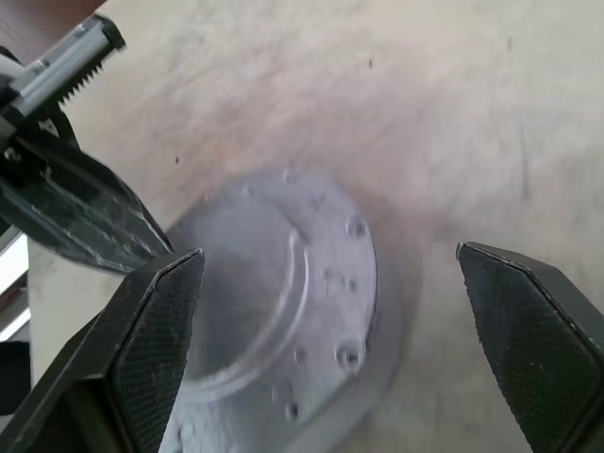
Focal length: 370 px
From where the picture was taken, pixel [456, 398] is about 101 mm away.
Straight-line distance, pixel [328, 119] to pixel [456, 398]: 128 mm.
The z-distance from the camera to pixel [488, 111] is 138 mm.
The distance from the camera to pixel [200, 140] is 222 mm.
By my estimate, pixel [548, 309] is 65 mm from the camera.
Measured from the camera, pixel [328, 119] is 178 mm away.
The distance from the camera to pixel [591, 287] comes out to 100 mm.
The camera sees pixel [513, 109] at a depth of 134 mm.
